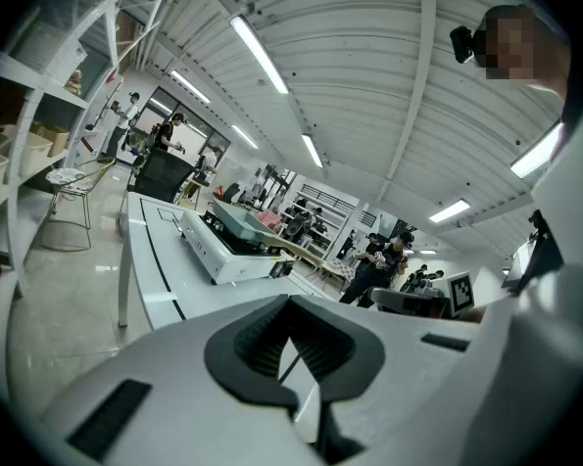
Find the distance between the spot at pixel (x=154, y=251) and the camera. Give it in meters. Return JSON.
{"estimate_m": 0.267}
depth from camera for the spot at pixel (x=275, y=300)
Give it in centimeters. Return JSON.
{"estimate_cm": 9.9}
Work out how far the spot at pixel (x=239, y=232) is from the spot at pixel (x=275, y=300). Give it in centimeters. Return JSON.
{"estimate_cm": 30.2}
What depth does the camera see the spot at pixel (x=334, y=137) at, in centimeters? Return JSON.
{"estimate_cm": 262.6}
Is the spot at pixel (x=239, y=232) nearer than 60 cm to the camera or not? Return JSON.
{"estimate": true}
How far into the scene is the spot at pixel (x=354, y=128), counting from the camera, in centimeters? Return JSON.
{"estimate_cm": 209.3}
